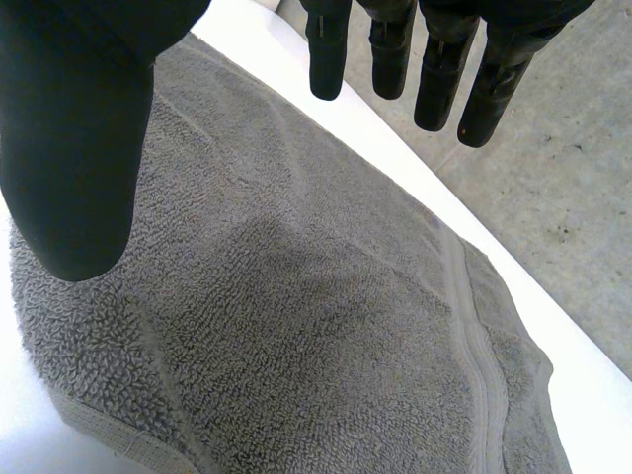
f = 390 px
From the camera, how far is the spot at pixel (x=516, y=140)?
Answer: Approximately 0.588 m
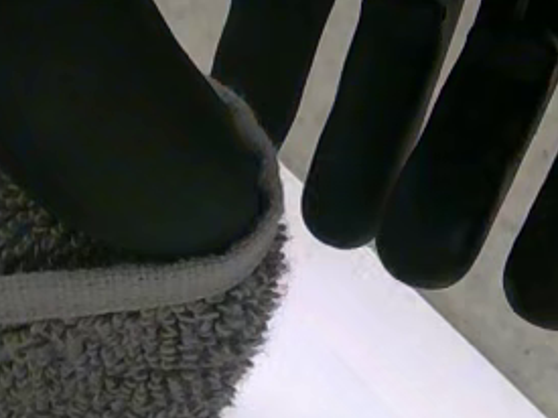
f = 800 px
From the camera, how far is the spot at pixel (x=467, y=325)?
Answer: Approximately 0.588 m
